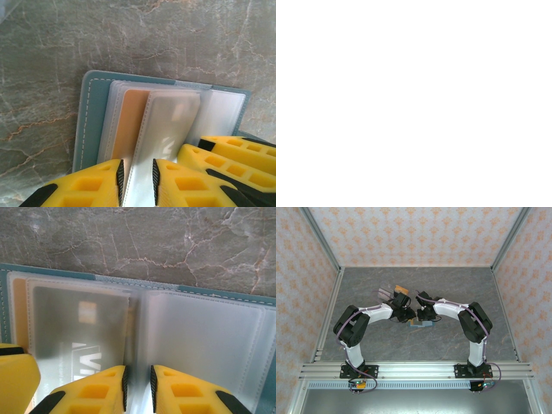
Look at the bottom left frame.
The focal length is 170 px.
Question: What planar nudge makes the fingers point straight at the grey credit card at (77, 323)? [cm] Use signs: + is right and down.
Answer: [-3.2, -2.8]

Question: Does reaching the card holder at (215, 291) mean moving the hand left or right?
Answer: right

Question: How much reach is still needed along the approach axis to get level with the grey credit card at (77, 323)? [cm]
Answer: 0.6

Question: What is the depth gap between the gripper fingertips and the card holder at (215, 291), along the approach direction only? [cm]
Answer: 0.7

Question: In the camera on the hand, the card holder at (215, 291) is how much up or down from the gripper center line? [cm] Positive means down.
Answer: -4.5

